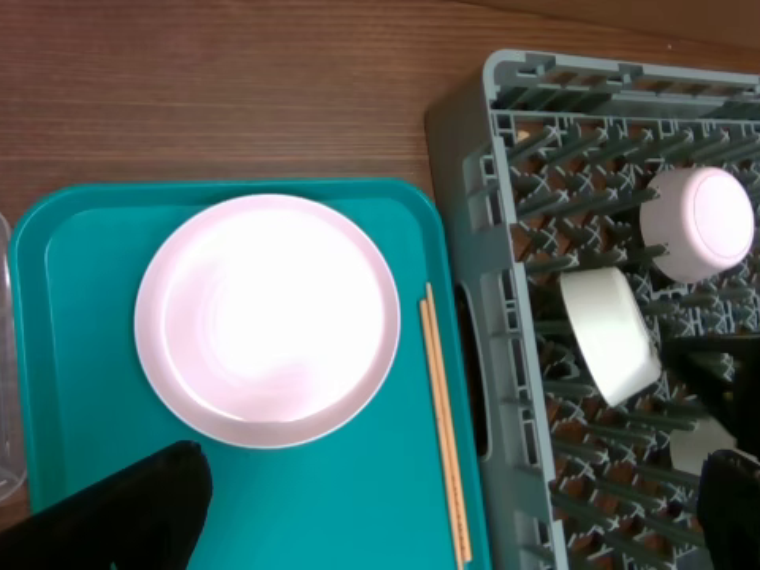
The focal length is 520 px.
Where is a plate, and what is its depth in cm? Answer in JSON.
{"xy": [266, 307], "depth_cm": 39.2}
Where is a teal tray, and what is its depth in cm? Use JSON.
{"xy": [333, 504], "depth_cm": 39.9}
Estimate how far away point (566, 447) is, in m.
0.441
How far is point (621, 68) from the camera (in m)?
0.451
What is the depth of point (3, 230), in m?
0.329
